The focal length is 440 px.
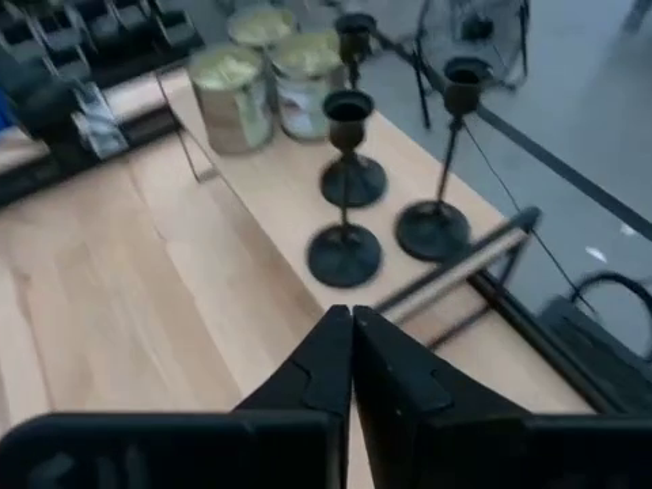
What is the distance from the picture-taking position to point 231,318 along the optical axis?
540 millimetres

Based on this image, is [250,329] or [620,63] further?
[620,63]

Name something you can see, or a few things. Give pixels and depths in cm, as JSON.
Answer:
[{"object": "holders", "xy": [342, 254], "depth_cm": 39.5}]

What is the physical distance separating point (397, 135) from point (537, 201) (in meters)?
1.432

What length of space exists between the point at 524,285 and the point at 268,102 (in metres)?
1.293

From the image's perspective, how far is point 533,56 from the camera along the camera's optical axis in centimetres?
229.0

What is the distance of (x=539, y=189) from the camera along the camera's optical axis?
176.0 centimetres

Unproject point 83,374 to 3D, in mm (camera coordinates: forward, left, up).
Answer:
(503, 289, -154)

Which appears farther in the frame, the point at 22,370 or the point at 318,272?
the point at 22,370

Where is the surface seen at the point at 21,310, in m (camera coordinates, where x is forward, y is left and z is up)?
(0.555, 0.403, -0.087)

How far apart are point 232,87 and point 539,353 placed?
0.439 m

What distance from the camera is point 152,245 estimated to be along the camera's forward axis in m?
0.608

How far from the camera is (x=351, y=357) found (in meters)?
0.078

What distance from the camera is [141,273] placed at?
1.910 feet

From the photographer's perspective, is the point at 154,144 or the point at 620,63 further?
the point at 620,63

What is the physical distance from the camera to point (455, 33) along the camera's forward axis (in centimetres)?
183.1

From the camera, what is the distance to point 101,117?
2.418 ft

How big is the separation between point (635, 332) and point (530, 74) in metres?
1.409
